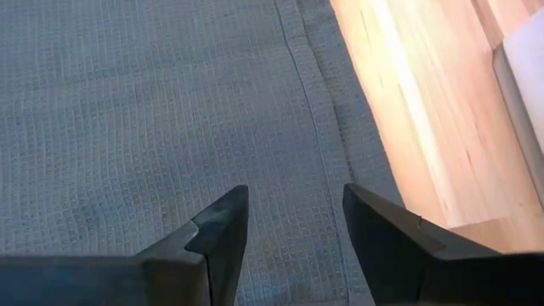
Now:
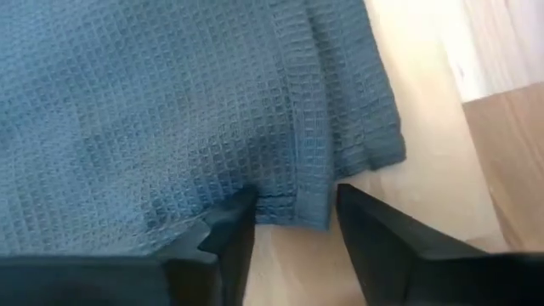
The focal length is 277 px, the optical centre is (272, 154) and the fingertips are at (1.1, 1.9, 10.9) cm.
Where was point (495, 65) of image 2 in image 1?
[466, 203]
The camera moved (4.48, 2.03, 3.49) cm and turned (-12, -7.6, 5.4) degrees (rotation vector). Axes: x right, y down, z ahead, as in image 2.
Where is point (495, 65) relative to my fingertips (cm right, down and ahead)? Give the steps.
Same point in image 1: (466, 203)
Lens distortion: small
Corrected for the turn = (466, 203) rotated by (12, 7.6, -5.4) degrees = (526, 125)
Shift in y = 125 − 65 = 60 px
Pixels from centre = 125 − 154 = -29 px
Depth = (focal length × move down − pixels from centre × move ahead) ÷ shift = (277 × 2.03 − (-29) × 3.49) ÷ 60 = (562.31 − (-101.21)) ÷ 60 = 663.52 ÷ 60 = 11.1 cm
Right of the camera ≈ 9.1 cm
Down from the camera ≈ -3.6 cm
Offset = (right, down, depth) − fingertips = (9.1, -3.6, 11.1) − (1.1, 1.9, 10.9) = (8.0, -5.5, 0.2) cm
Between the fingers? no
